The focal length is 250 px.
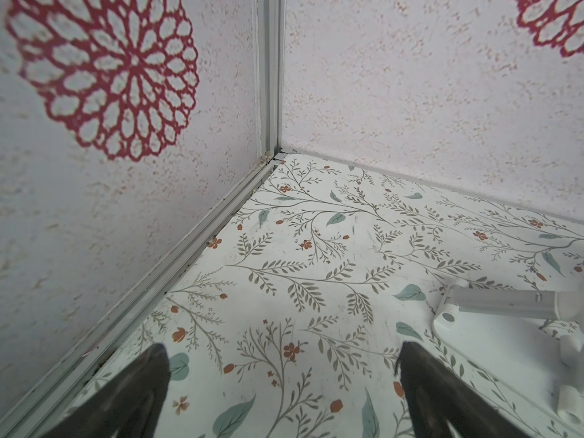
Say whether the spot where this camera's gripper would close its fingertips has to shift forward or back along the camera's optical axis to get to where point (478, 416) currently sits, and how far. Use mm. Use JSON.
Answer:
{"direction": "back", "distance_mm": 35}

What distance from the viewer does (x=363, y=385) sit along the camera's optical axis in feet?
0.62

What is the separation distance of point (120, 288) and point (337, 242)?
0.829ft

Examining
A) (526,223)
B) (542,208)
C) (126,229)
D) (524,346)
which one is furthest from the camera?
(542,208)

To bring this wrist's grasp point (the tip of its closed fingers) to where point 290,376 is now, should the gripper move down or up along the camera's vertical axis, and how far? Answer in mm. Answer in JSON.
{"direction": "down", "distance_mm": 64}

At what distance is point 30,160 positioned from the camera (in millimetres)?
173

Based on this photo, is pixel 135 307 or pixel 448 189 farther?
pixel 448 189

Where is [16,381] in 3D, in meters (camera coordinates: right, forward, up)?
(-0.233, 0.203, -0.130)

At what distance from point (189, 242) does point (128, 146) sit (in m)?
0.14

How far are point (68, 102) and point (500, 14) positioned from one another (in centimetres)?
45.5

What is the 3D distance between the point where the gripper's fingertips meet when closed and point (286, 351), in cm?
12.2

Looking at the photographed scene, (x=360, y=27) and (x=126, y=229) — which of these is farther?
(x=360, y=27)

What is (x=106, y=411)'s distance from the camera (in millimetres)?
63

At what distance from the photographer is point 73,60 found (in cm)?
18.1

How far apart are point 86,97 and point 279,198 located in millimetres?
222

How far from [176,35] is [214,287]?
24.9 centimetres

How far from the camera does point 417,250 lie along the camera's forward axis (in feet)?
0.95

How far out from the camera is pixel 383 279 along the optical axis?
259 mm

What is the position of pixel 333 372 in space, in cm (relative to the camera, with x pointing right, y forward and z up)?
(3.2, 19.5, -11.3)

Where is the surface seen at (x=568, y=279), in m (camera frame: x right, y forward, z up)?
(0.296, 0.269, -0.061)

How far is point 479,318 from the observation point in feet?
0.72

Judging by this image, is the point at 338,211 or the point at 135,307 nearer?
the point at 135,307

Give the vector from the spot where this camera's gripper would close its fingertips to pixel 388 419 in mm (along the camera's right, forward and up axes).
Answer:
(71, 81, -82)

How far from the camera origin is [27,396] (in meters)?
0.21

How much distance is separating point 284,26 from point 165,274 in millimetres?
385

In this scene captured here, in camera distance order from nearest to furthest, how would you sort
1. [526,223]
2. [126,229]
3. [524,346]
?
[524,346] < [126,229] < [526,223]

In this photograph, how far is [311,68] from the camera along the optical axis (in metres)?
0.40
